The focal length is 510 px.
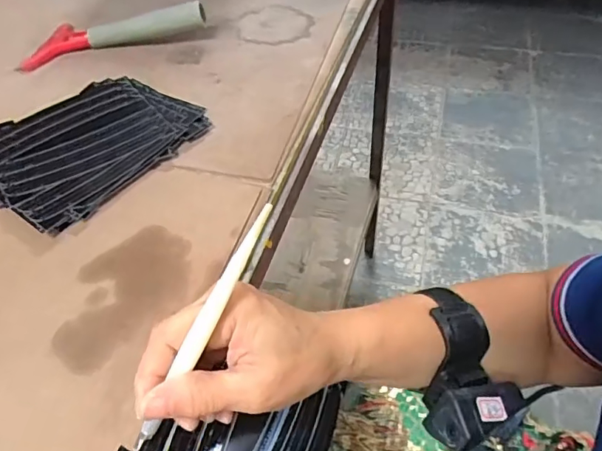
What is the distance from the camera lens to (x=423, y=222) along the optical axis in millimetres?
1370

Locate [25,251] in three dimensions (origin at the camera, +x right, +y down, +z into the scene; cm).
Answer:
(-21.6, 2.0, 38.9)

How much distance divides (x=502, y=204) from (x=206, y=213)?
1.150 metres

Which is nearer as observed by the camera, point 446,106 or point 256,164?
point 256,164

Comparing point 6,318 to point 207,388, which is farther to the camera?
point 6,318

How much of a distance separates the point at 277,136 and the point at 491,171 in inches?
44.89

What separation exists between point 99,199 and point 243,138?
141 millimetres

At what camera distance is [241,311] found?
0.250 m

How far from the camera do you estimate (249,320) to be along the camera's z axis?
0.824 ft

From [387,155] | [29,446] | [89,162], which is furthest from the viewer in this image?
[387,155]

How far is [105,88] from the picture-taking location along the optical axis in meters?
0.522

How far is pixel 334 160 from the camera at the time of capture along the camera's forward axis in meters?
1.534

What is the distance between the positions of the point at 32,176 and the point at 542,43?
1.810 m

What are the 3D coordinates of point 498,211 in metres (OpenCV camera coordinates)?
(0.528, -0.037, 1.366)

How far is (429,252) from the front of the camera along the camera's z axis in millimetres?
1303

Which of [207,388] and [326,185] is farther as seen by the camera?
[326,185]

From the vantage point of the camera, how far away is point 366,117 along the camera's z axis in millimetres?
1656

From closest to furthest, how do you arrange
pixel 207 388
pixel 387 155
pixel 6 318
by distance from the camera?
pixel 207 388
pixel 6 318
pixel 387 155

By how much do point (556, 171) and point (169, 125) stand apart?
1270mm

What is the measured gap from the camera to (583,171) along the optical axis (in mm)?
1428

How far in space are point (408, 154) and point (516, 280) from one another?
119.4 cm

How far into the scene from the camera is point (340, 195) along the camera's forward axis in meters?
1.110

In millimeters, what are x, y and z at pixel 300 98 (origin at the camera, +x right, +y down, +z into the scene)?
(-1, -130, 519)
